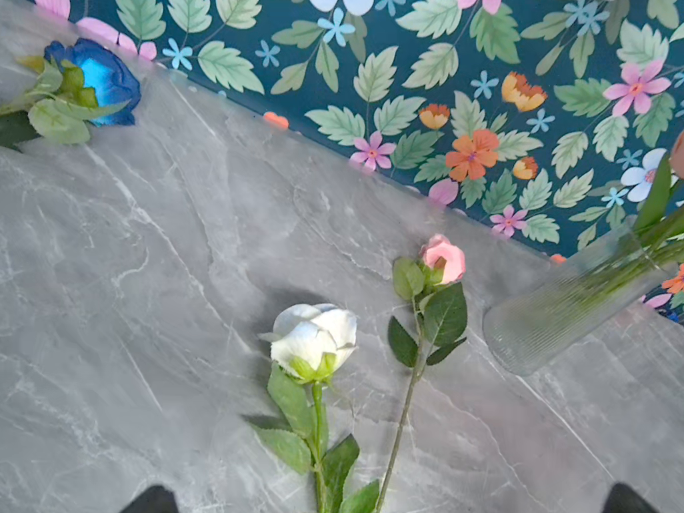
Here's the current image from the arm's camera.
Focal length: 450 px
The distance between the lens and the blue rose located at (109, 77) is 386 mm.
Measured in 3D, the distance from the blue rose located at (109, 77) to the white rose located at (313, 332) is 274 mm.
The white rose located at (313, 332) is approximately 63 mm in width.
